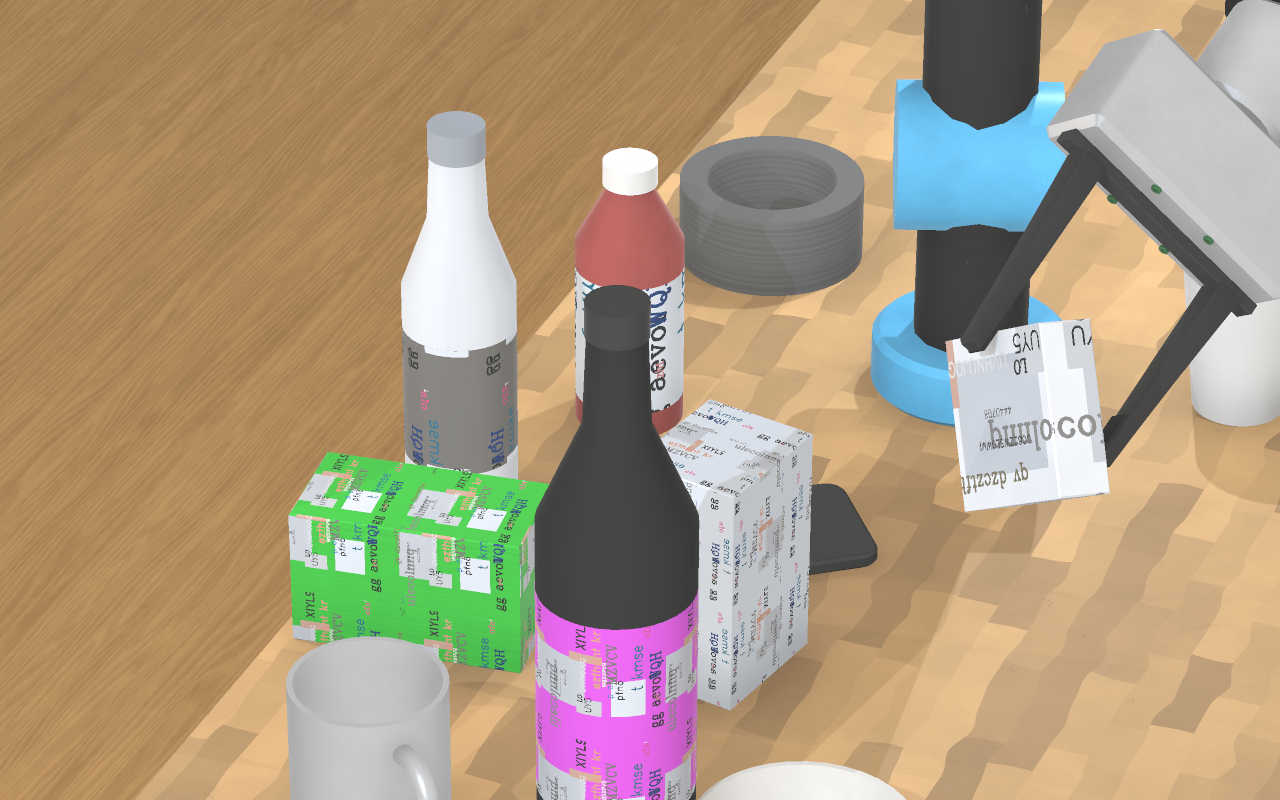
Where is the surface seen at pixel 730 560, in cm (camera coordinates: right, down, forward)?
(4.4, 7.9, 238.7)

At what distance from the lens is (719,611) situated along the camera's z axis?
2406 mm

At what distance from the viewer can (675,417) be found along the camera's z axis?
266.8 cm

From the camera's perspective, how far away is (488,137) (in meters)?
4.636

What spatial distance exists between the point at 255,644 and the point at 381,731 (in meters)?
1.634

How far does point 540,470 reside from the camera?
103.53 inches

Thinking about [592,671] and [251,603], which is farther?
[251,603]

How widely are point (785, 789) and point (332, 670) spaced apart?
22.5 centimetres

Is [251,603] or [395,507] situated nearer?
[395,507]

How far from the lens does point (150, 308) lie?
4.349 m

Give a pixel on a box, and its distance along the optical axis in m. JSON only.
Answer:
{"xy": [1028, 416], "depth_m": 2.081}

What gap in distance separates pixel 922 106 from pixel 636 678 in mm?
493

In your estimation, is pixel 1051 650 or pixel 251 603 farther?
pixel 251 603

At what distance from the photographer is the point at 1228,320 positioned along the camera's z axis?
2632 mm

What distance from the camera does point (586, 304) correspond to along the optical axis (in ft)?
7.138

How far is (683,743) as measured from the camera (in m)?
2.275

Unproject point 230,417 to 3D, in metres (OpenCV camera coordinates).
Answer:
(-0.352, 0.015, 4.186)

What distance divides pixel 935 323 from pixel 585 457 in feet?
1.657
